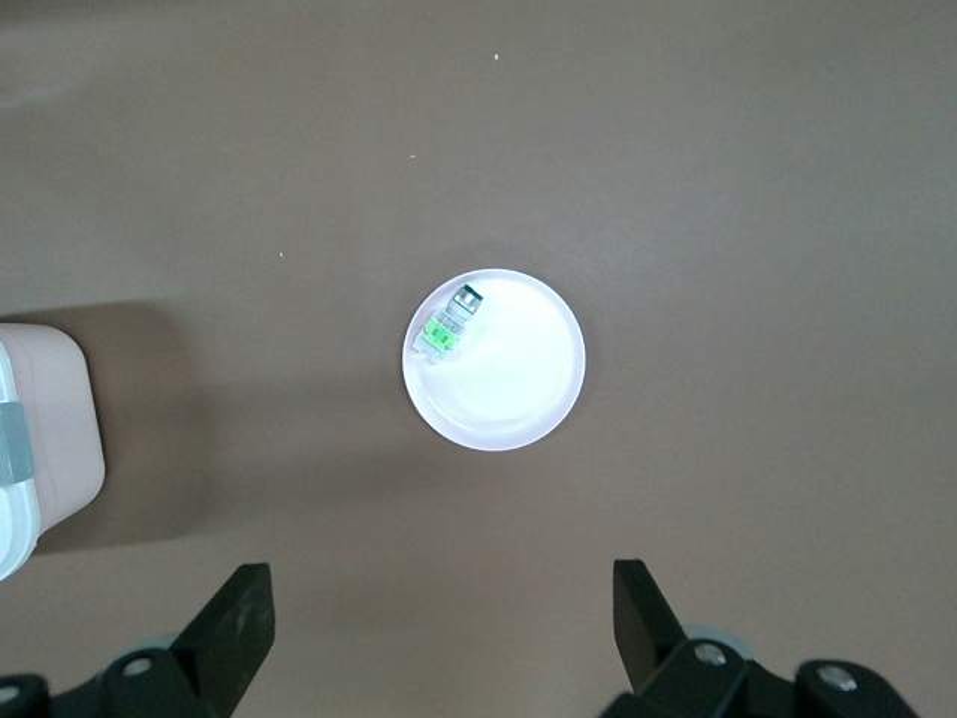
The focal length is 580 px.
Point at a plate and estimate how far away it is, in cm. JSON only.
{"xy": [506, 385], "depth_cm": 60.1}
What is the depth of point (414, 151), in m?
0.587
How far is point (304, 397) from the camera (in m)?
0.610
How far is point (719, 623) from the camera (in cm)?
62.6
